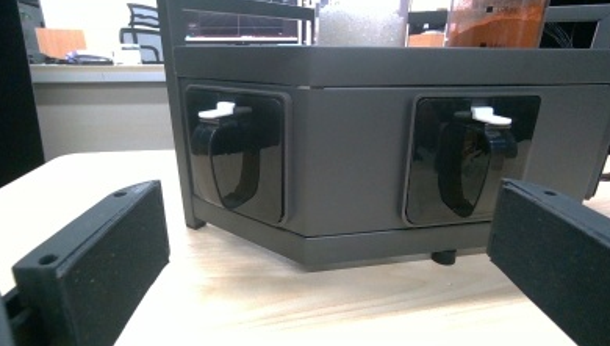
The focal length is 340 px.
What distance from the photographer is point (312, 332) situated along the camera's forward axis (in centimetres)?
14.2

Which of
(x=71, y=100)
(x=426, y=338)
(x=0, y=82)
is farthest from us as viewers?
(x=71, y=100)

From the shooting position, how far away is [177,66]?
0.182m

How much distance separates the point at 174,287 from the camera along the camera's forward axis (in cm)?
16.8

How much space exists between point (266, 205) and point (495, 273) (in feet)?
0.435

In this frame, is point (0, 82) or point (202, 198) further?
point (0, 82)

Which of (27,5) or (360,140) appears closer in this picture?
(360,140)

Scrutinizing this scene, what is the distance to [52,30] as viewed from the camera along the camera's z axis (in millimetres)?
2961

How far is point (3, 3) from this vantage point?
952mm

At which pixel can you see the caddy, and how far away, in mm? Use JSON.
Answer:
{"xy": [354, 162], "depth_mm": 160}

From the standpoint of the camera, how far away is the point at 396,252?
18.4 cm

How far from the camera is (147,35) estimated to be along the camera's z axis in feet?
7.831

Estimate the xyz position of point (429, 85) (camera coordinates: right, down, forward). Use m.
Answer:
(0.058, -0.041, 0.160)

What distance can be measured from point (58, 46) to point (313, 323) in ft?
12.493

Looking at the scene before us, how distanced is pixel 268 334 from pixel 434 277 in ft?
0.314

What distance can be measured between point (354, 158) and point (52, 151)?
1.711m

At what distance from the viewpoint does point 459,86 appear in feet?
0.542

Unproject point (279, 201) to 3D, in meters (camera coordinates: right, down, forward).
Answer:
(-0.013, 0.014, 0.165)
